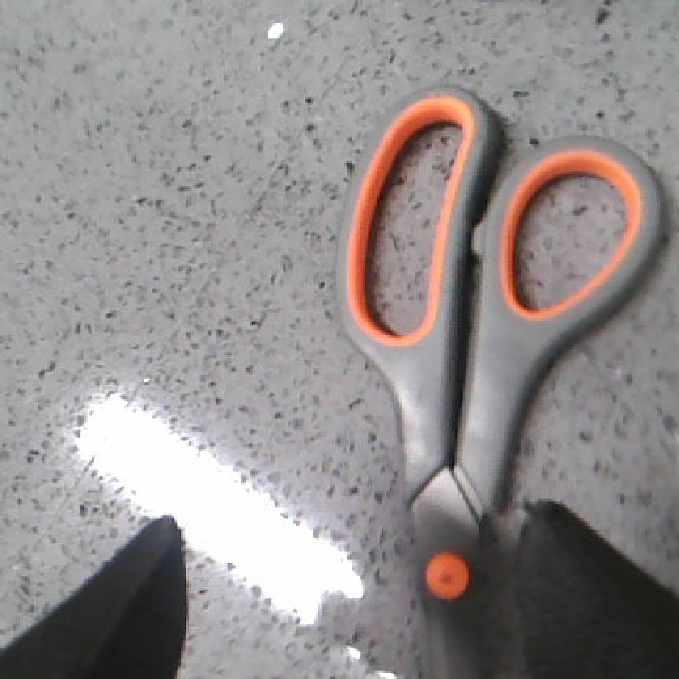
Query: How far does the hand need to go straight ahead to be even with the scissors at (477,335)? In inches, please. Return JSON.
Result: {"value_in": 3.0}
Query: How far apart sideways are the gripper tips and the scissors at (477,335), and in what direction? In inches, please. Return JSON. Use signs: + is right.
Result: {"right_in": 1.2}
